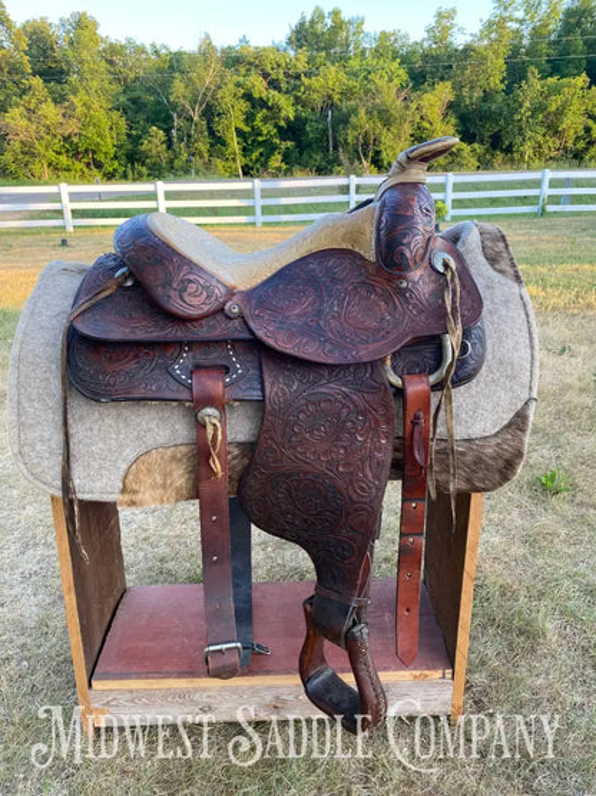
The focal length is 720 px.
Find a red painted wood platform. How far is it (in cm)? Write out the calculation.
Pixel: (278, 624)
Edge pixels: (106, 636), (441, 633)
Size in the image = sqrt((441 - 106)**2 + (636 - 633)**2) = 335 px
Real size ~ 62.1 cm
Depth = focal length * real size / size in the image = 720 * 62.1 / 335 = 133.5 cm
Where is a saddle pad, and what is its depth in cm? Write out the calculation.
Pixel: (175, 425)
Edge pixels: (7, 412), (536, 369)
Size in the image = sqrt((536 - 7)**2 + (412 - 369)**2) = 531 px
Real size ~ 75.5 cm
Depth = focal length * real size / size in the image = 720 * 75.5 / 531 = 102.4 cm
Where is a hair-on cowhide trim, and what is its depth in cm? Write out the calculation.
Pixel: (472, 465)
Edge pixels: (125, 479), (523, 453)
Size in the image = sqrt((523 - 125)**2 + (479 - 453)**2) = 399 px
Real size ~ 57.2 cm
Depth = focal length * real size / size in the image = 720 * 57.2 / 399 = 103.2 cm
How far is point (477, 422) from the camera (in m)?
1.031
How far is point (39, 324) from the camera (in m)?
1.069
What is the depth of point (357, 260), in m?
1.023
